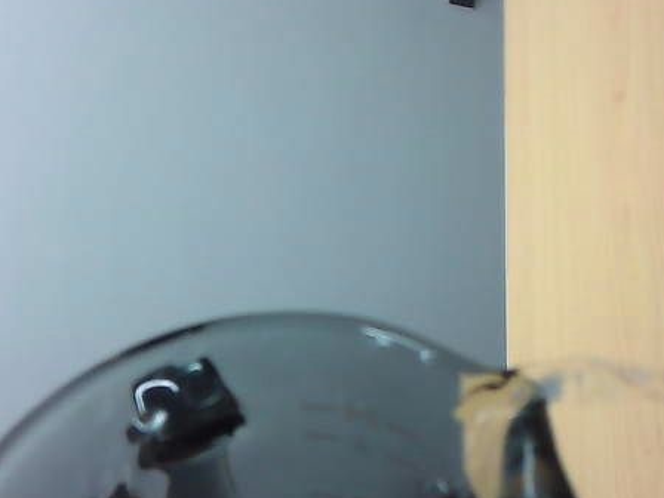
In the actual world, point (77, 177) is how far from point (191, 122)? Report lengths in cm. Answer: Best guess: 29.7 cm.
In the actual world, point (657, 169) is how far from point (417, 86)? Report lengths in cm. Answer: Best guess: 152.0 cm.
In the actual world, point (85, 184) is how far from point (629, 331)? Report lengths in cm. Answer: Best guess: 131.7 cm.
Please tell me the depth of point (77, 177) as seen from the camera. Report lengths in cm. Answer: Close to 151.8 cm.
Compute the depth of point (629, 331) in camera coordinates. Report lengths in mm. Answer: 454 mm, roughly.
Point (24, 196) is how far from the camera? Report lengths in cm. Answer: I'd estimate 147.0 cm.
